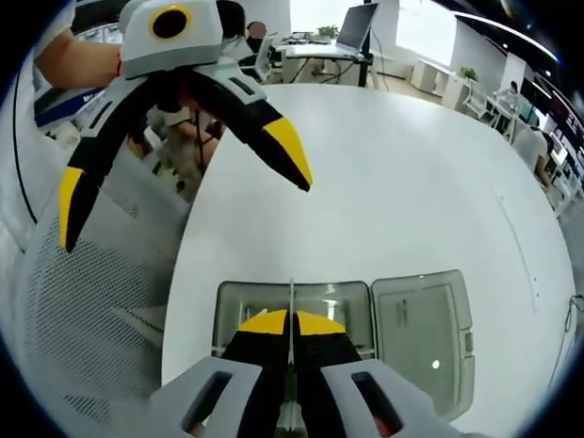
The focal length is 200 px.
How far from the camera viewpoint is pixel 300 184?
12.0 cm

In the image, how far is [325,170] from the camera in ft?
0.91

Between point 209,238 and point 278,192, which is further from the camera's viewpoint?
point 278,192

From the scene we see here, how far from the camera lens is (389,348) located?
0.389 feet

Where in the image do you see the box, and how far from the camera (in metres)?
(242, 300), 0.146 metres

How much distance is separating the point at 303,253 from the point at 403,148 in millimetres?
283

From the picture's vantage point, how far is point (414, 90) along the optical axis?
287.8cm

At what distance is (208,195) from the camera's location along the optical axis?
258 mm

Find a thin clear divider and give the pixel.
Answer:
(291, 292)

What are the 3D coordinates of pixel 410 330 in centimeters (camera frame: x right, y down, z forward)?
(10.0, 9.3, 12.7)

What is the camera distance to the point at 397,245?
20.4 cm

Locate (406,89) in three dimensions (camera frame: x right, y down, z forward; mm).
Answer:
(2239, -2546, 2821)

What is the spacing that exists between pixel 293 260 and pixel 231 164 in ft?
0.61

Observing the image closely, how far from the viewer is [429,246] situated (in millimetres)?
200

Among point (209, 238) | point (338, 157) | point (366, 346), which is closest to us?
point (366, 346)

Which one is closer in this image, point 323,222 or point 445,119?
point 323,222

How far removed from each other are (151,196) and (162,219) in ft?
0.11

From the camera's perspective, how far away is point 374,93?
0.50 metres

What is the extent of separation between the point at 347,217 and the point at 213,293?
171mm
